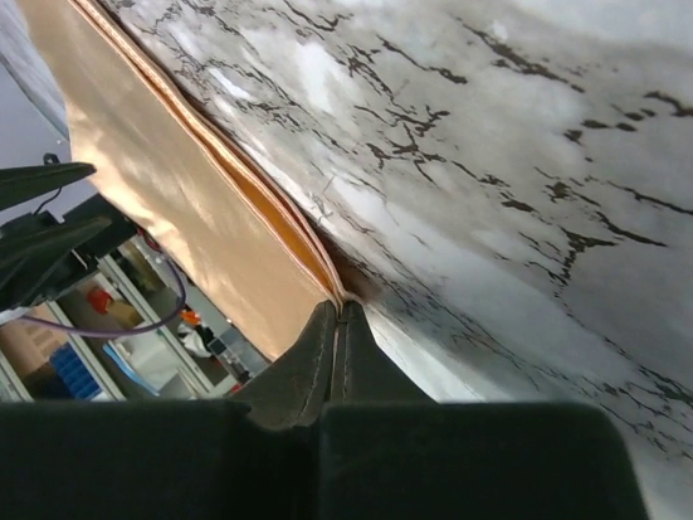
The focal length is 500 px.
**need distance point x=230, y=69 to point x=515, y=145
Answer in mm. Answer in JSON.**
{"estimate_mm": 82}

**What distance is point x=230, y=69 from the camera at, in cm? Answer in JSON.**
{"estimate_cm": 12.2}

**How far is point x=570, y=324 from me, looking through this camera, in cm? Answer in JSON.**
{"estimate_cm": 8.5}

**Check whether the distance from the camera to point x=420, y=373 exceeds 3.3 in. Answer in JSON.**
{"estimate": true}

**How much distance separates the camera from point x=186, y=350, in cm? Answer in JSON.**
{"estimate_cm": 233.6}

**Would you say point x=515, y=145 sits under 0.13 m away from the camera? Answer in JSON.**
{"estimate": true}

